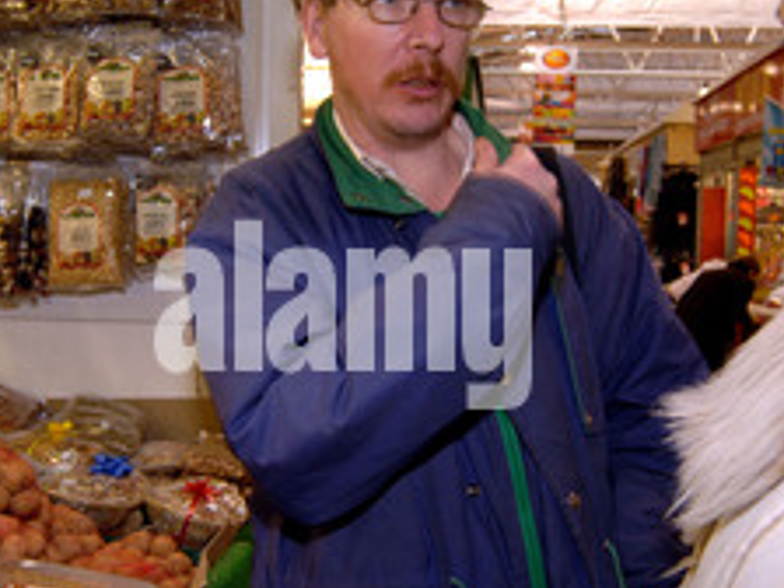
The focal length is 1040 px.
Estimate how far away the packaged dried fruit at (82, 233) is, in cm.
279.5
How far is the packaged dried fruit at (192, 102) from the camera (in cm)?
277.3
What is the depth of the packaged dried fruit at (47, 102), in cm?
276.8
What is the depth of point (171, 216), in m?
2.814
